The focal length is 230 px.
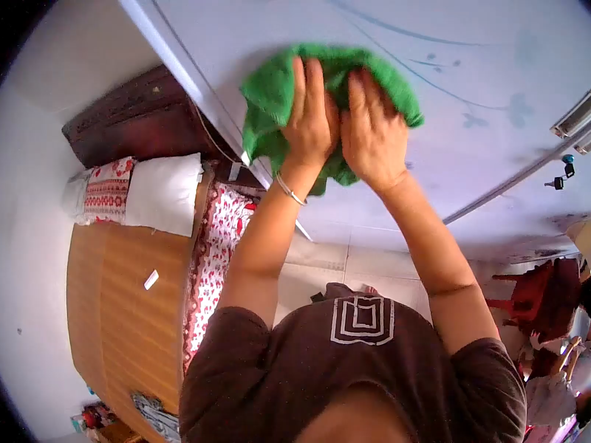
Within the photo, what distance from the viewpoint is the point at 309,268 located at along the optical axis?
59.98 inches

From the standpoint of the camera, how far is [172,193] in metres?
1.145

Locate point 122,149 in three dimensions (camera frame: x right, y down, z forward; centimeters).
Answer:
(-128.4, -53.9, 124.6)

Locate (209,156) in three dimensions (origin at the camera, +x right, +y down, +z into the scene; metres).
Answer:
(-0.475, -0.359, 1.149)

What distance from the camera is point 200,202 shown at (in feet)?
3.712

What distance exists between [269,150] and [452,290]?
350 mm

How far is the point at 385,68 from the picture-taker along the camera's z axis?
0.157m

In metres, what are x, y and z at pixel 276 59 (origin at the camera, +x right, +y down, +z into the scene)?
(-0.020, -0.136, 0.156)

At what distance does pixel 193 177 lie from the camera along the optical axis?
3.661 ft

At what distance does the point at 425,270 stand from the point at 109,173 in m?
1.941

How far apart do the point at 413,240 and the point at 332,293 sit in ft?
0.978

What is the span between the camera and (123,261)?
1.235m

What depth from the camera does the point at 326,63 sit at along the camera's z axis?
17.6cm

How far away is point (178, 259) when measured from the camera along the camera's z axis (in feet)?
3.655

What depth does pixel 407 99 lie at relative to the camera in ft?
0.569

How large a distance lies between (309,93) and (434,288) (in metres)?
0.311
